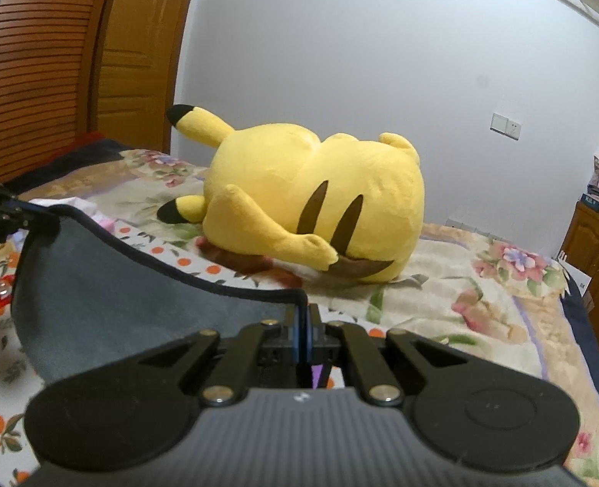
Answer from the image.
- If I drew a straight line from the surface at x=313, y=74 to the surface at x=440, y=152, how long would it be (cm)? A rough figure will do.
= 76
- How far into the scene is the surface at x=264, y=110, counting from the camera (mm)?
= 1470
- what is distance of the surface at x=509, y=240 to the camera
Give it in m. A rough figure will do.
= 1.24
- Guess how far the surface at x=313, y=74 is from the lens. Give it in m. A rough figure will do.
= 1.30
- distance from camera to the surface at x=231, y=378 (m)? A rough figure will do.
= 0.06
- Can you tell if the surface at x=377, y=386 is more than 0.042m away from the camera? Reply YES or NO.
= YES.
